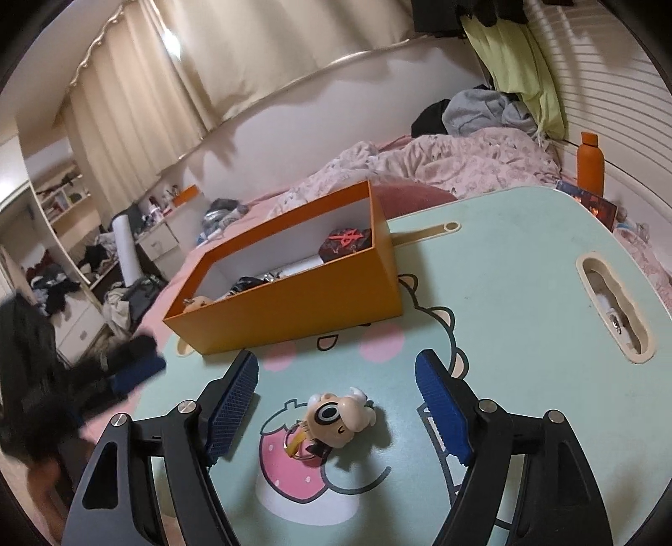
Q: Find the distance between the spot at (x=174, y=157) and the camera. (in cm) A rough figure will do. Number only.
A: 103
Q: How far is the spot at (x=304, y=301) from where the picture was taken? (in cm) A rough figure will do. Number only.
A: 21
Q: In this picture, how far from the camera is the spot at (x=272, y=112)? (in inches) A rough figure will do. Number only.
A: 42
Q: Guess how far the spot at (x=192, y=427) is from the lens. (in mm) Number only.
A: 62
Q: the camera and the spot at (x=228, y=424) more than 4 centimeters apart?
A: yes
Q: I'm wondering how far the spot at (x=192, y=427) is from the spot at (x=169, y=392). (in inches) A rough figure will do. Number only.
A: 12
